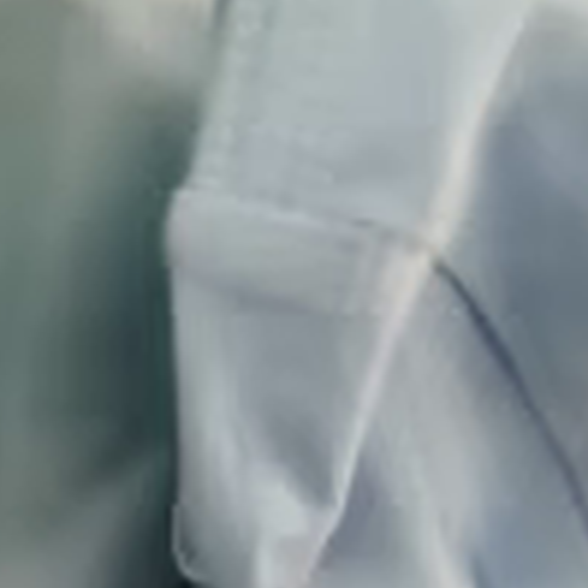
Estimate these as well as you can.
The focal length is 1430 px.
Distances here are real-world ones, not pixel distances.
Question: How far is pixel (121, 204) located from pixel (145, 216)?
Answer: I'd say 0.5 cm.

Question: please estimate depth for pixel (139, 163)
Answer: About 16.8 cm.

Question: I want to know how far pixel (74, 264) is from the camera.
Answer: About 16.5 cm from the camera.

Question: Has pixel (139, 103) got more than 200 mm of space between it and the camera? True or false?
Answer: False

